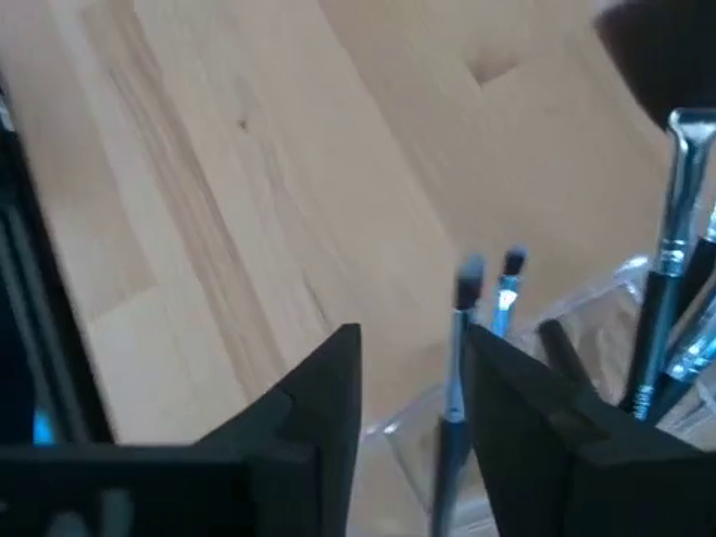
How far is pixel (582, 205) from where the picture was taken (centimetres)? 21.0 centimetres.
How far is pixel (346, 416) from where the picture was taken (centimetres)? 7.7 centimetres.
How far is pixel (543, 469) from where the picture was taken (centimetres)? 6.7 centimetres.
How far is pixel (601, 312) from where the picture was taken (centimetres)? 20.1 centimetres.
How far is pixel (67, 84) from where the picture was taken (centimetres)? 28.6 centimetres.
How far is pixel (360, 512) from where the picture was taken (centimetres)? 21.0 centimetres.
